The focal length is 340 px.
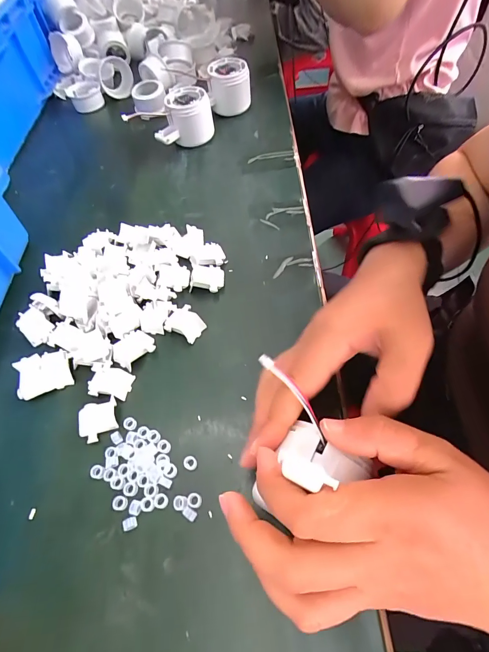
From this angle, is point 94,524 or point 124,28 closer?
point 94,524

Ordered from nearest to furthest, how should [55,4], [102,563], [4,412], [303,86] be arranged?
[102,563] < [4,412] < [55,4] < [303,86]

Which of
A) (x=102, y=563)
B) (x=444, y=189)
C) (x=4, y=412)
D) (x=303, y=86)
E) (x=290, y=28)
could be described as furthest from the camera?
(x=303, y=86)

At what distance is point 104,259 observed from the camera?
34.6 centimetres

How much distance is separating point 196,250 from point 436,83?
0.62m

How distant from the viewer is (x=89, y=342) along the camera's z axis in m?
0.29

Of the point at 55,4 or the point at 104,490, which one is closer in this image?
the point at 104,490

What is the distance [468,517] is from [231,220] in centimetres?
32.3

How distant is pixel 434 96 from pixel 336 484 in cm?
77.7

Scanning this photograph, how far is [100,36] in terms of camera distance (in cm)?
58.7

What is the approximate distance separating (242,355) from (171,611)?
171mm

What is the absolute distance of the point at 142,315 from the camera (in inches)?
12.00

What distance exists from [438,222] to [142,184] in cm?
33.4

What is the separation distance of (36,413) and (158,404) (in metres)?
0.10

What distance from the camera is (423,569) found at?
15.1cm

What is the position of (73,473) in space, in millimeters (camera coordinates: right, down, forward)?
(-124, 107, 247)

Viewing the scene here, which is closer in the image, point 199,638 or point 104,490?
point 199,638

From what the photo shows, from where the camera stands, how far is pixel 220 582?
0.21 meters

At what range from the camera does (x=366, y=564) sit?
149 millimetres

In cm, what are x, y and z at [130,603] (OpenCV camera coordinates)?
(-6.9, 16.7, 20.5)

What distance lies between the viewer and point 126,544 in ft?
0.72

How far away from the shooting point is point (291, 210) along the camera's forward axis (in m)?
0.37

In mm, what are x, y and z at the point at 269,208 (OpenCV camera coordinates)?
(27, -130, 376)
